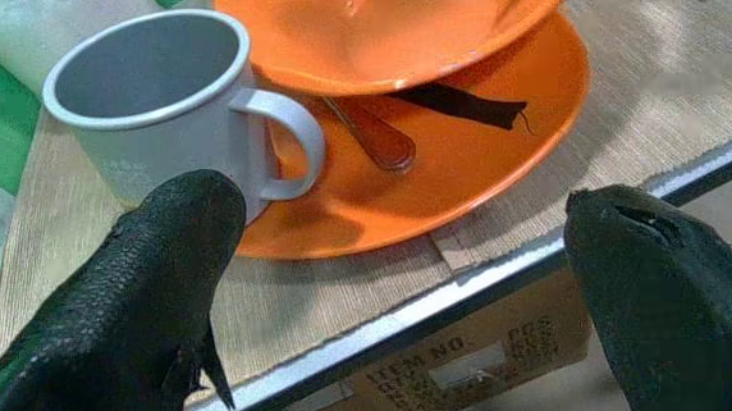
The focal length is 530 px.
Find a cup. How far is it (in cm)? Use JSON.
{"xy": [167, 65], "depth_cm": 24.2}
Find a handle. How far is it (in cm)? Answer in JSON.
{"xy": [266, 104], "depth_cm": 19.5}
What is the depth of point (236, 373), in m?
0.214
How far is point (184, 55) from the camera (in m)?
0.241
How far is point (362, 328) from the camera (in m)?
0.211
